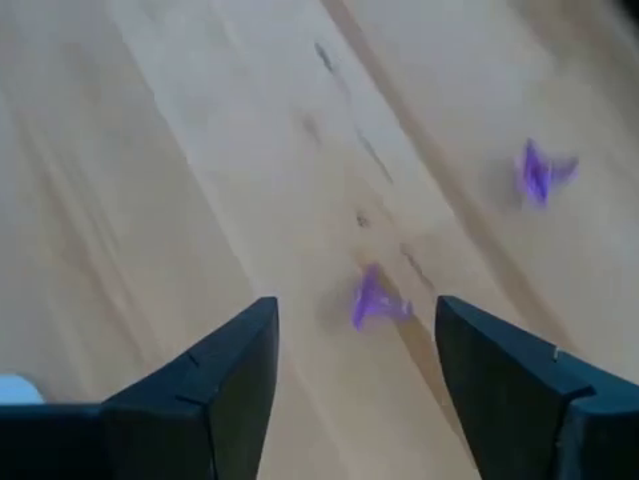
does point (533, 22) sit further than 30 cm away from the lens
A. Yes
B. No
B
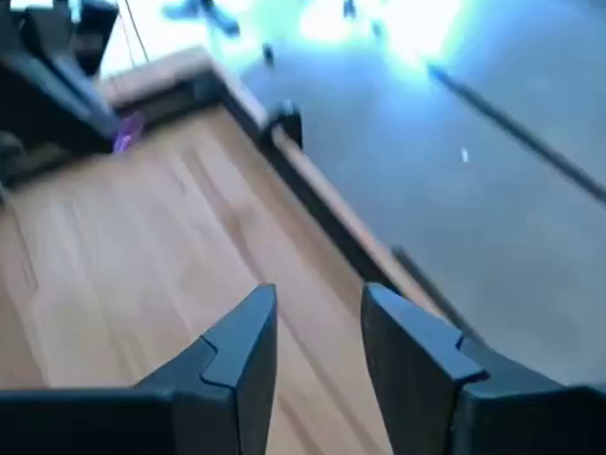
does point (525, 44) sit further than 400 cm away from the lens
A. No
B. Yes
A
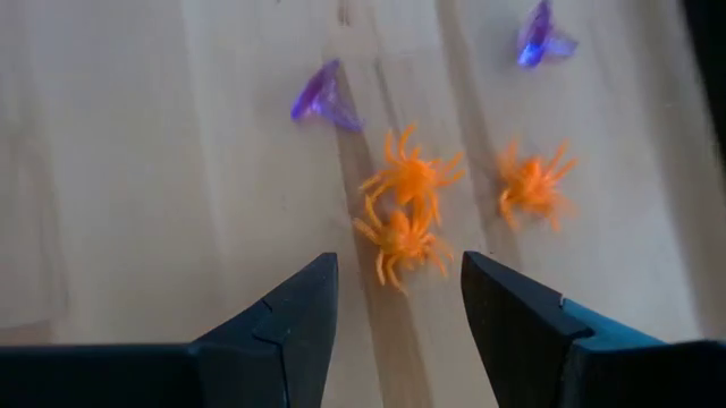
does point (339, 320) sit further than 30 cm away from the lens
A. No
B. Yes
A
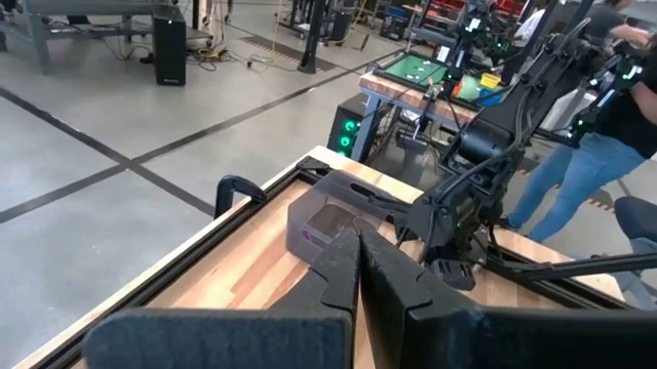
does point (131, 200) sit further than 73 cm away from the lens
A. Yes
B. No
A
